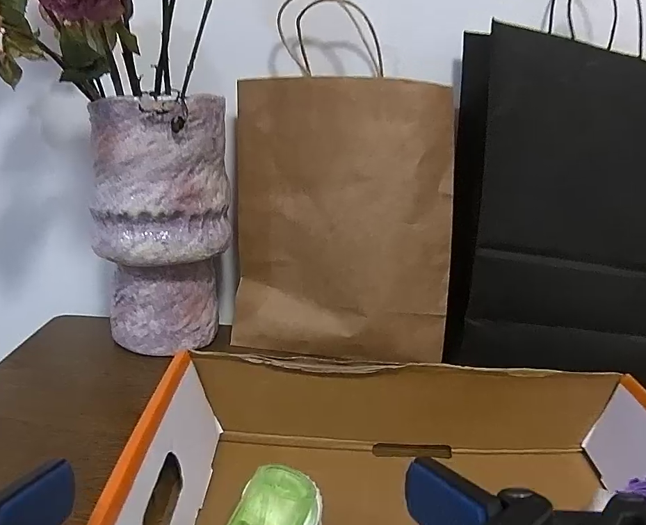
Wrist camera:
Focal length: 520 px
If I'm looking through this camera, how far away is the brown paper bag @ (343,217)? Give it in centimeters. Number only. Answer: 47.2
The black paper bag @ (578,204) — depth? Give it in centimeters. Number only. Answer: 42.2
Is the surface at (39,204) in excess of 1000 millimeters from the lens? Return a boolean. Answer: false
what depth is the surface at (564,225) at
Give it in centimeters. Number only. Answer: 42.6
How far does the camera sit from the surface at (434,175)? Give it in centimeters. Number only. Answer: 46.8
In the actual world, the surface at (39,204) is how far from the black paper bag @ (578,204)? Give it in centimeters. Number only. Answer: 56.8
